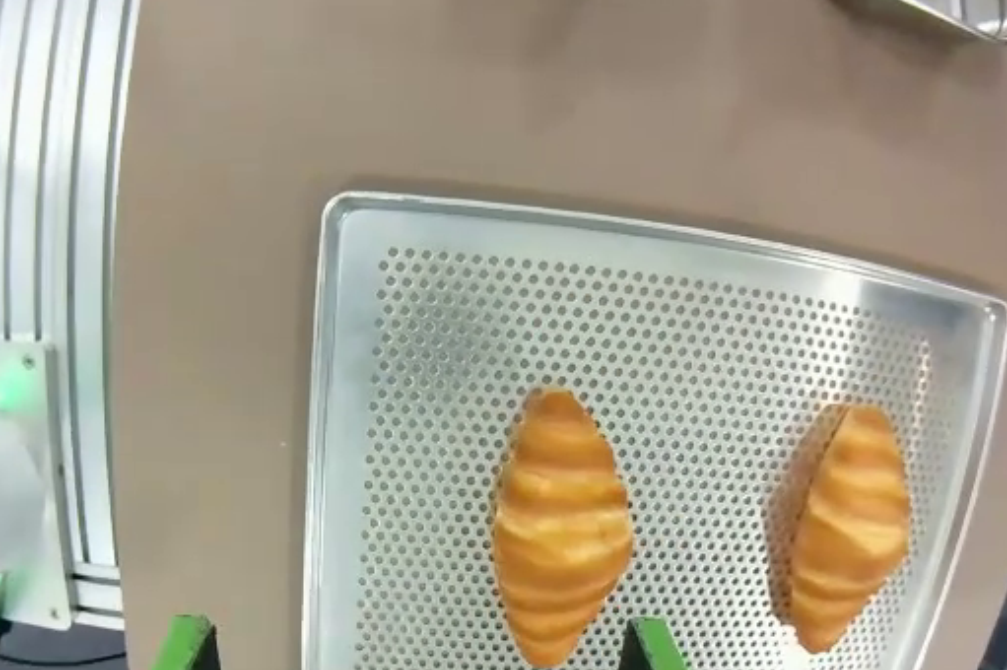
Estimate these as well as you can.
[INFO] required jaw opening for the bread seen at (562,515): 67 mm
